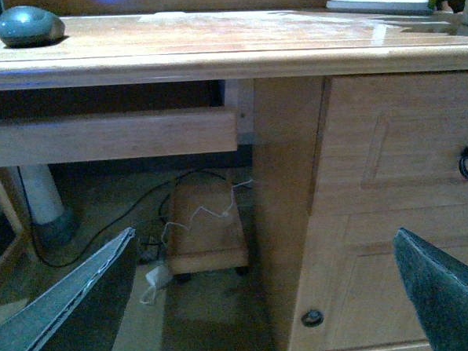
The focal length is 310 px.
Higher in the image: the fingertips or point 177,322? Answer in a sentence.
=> In the image, the fingertips appear higher than point 177,322.
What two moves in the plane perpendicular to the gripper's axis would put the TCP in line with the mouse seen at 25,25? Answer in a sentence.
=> Go 247 mm to the left and 36 mm up.
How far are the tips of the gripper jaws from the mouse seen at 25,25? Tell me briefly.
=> My estimate: 395 mm.
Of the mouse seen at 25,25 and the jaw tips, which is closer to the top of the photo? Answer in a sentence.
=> The mouse seen at 25,25 is nearer the top of the photo than the jaw tips.
